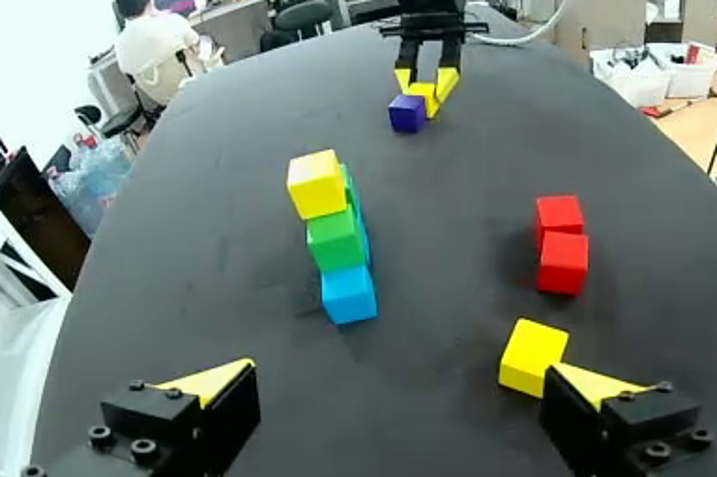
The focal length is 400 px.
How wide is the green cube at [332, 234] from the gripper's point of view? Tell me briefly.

34 mm or so.

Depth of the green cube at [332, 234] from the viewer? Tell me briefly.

Roughly 242 mm.

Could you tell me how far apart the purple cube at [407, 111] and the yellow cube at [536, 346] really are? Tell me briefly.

That's roughly 283 mm.

